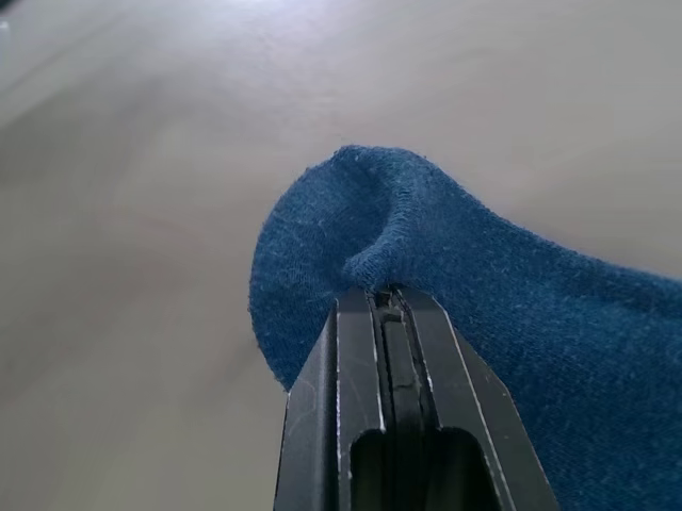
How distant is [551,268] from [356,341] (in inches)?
2.60

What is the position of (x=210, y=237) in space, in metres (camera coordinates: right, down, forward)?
(-0.055, -0.008, 0.186)

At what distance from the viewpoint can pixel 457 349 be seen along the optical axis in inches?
2.74

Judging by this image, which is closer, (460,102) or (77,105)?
(460,102)

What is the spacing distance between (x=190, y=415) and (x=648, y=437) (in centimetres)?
13.0

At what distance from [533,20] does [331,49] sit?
0.329 feet

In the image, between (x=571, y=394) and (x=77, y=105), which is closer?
(x=571, y=394)

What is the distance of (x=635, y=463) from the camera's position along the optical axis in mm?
86

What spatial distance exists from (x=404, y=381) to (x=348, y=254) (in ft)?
0.173

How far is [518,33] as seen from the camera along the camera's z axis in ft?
0.621

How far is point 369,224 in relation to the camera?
0.386 feet

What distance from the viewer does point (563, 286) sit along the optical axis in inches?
4.19

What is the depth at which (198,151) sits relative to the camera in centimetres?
22.1

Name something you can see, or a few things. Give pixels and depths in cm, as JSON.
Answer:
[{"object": "sock", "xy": [478, 265], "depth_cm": 11.3}]

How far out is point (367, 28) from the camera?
228 mm

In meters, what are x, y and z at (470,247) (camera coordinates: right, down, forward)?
(0.037, -0.002, 0.115)

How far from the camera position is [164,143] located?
236 millimetres

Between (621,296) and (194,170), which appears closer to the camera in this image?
(621,296)
